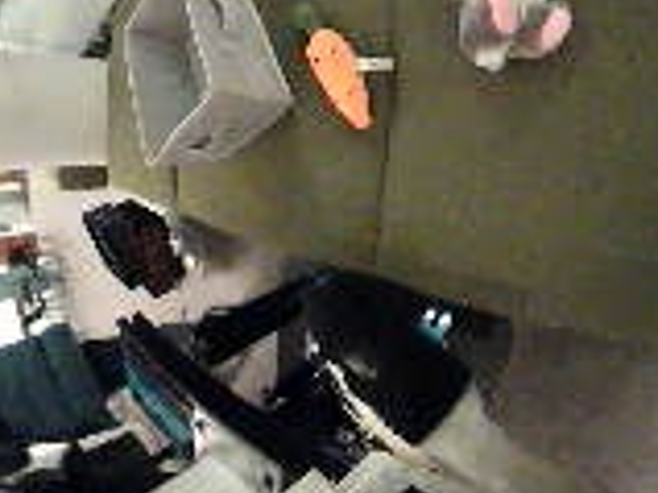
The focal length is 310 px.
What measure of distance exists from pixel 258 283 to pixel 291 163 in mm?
884

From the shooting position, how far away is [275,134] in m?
0.527

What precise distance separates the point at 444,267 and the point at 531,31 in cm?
31.4

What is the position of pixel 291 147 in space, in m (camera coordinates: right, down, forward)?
(-0.063, -0.169, 0.514)

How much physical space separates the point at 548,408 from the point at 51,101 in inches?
83.58

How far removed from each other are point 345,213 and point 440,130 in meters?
0.192

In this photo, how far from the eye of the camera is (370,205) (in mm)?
466

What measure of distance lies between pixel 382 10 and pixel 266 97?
219 mm

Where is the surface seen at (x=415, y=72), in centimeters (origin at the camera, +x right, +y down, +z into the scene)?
(12.3, -23.1, 37.6)

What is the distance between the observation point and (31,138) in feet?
2.896

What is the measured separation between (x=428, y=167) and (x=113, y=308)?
128.87 inches

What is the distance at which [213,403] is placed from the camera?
0.353m

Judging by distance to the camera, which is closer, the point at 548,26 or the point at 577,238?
the point at 548,26

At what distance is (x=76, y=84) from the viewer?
0.984 m

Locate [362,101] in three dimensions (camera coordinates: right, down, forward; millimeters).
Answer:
(47, -190, 385)

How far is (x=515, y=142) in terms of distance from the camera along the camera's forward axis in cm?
33.8

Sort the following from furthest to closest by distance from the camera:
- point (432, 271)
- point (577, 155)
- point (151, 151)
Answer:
point (151, 151) → point (432, 271) → point (577, 155)

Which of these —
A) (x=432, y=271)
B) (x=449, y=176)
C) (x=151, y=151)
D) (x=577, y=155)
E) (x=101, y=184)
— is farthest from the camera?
(x=101, y=184)

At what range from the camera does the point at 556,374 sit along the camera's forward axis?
76.9 cm

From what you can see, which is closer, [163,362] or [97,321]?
[163,362]

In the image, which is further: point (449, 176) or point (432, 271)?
point (432, 271)

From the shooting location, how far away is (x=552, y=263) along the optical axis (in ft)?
1.149

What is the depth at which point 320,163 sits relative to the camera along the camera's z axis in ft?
1.620
